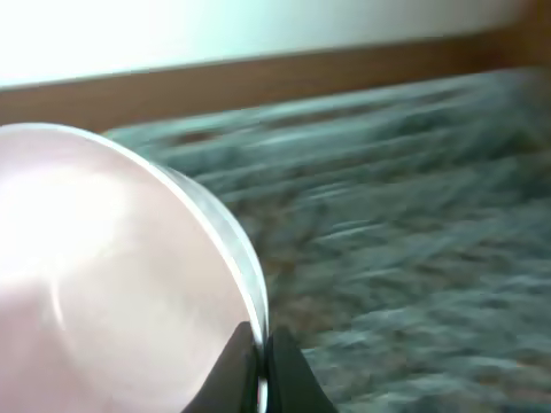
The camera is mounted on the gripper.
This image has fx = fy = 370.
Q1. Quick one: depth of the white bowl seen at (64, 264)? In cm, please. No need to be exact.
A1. about 13 centimetres

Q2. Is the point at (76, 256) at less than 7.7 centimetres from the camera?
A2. no

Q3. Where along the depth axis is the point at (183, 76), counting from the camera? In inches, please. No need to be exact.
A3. about 21 inches

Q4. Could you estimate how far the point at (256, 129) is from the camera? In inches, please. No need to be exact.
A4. about 15 inches

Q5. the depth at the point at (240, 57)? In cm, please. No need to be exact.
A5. about 55 centimetres

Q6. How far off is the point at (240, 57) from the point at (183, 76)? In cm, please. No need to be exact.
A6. about 9 centimetres

